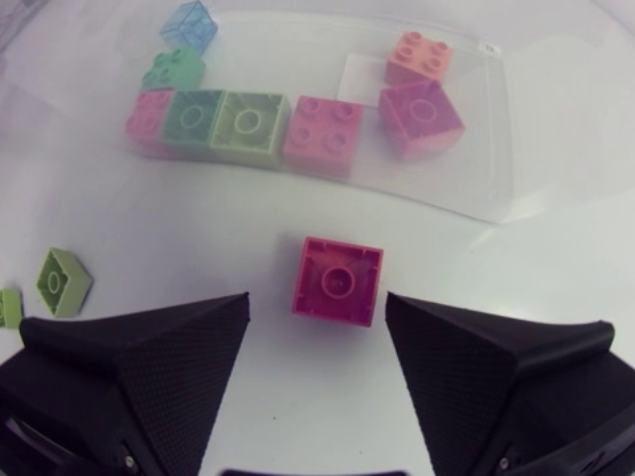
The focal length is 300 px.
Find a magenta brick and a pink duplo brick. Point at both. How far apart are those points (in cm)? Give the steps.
Magenta brick: pixel (320, 144), depth: about 13.3 cm
Pink duplo brick: pixel (340, 265), depth: about 12.0 cm
Gap in the image plane: about 5.3 cm
Depth gap = 13.3 - 12.0 = 1.3 cm
Distance = sqrt(gap in the image plane^2 + depth gap^2) = sqrt(5.3^2 + 1.3^2) = 5.5 cm
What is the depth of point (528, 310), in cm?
12.8
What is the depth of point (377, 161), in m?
0.15
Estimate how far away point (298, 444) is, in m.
0.12
